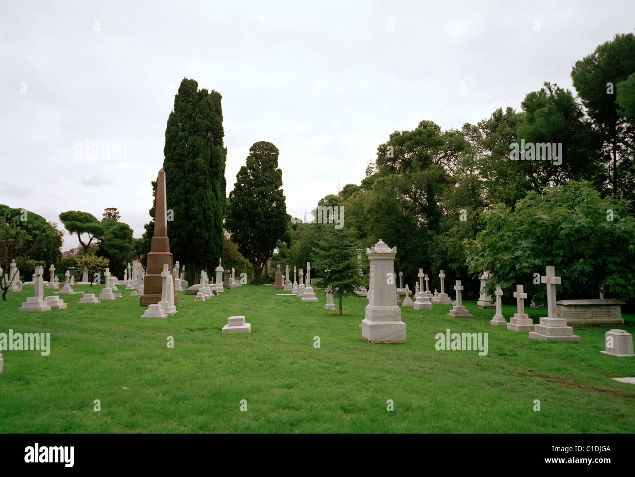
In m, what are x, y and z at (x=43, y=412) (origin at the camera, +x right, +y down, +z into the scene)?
(-3.38, 2.15, 4.64)

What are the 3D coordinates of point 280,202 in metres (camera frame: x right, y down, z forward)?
(-4.03, -3.87, 40.59)

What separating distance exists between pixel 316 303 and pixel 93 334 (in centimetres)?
1204

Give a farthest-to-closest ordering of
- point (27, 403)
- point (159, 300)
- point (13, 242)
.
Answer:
point (13, 242) → point (159, 300) → point (27, 403)

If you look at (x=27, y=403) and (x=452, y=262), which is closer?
(x=27, y=403)

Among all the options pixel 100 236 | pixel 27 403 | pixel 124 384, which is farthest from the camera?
pixel 100 236

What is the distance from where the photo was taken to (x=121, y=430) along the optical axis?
4117 mm

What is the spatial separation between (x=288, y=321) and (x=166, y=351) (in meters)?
5.56

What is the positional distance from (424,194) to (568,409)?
2593 cm

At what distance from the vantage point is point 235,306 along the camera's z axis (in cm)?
1736

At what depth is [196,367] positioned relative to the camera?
6.82 meters

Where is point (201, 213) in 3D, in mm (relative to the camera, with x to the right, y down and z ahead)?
(-9397, -2038, 30469)

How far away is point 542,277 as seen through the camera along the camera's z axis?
1129cm

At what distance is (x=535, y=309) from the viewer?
61.1 ft

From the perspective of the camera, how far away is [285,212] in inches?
1598

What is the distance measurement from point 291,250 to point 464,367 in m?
35.2

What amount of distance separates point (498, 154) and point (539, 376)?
1806 cm

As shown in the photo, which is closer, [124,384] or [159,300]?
[124,384]

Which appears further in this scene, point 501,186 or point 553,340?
point 501,186

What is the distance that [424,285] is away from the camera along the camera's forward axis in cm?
2830

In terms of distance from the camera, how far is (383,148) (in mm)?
34500

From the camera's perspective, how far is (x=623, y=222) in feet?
45.3

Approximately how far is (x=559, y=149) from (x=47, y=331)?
70.9 feet
